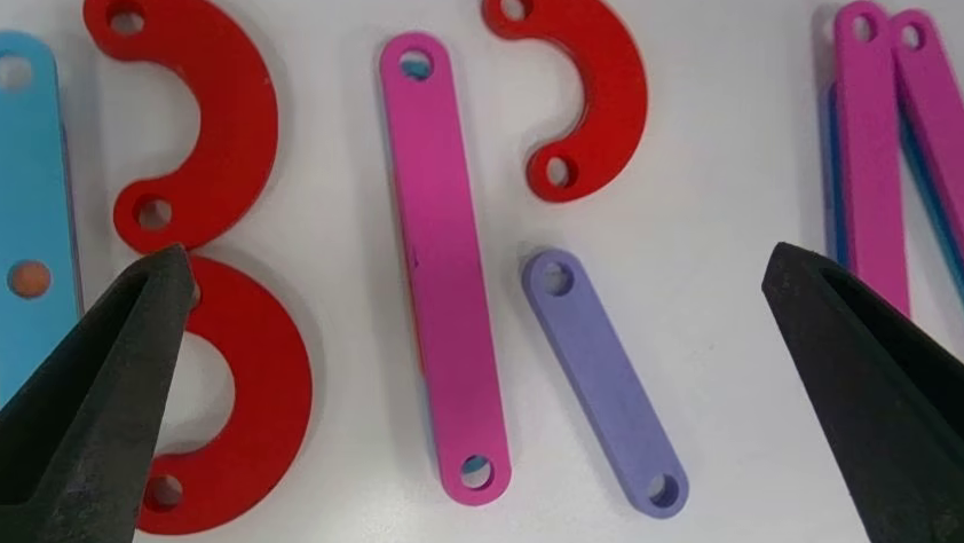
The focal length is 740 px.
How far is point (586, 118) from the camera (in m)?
0.220
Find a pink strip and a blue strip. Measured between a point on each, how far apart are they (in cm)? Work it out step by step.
Pink strip: at (431, 174), depth: about 20.7 cm
Blue strip: at (24, 203), depth: about 17.8 cm
Gap across the image: about 9.9 cm
Depth gap = 20.7 - 17.8 = 2.9 cm
Distance = sqrt(gap across the image^2 + depth gap^2) = sqrt(9.9^2 + 2.9^2) = 10.3 cm
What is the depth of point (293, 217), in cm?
20.5
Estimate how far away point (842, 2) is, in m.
0.252
